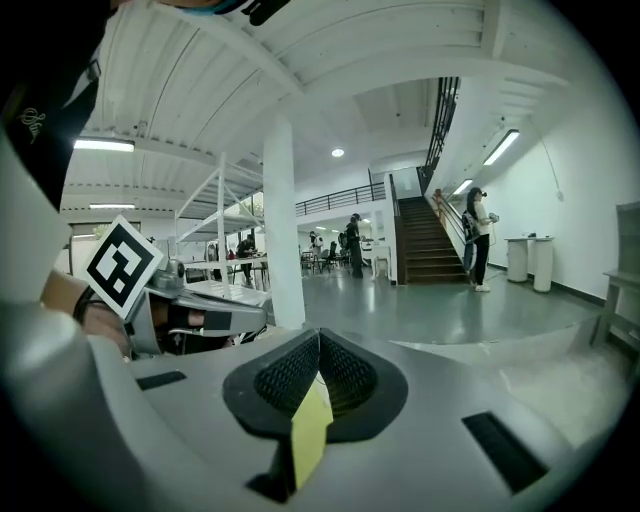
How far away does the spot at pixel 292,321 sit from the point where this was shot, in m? approximately 1.467 m
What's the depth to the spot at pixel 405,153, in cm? approximately 565.8 cm
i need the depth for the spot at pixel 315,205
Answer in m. approximately 7.850 m
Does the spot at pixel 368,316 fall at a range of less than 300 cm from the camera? yes
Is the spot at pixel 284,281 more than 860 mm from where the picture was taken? yes
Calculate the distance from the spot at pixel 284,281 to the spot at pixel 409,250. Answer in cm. approximately 309.1 cm
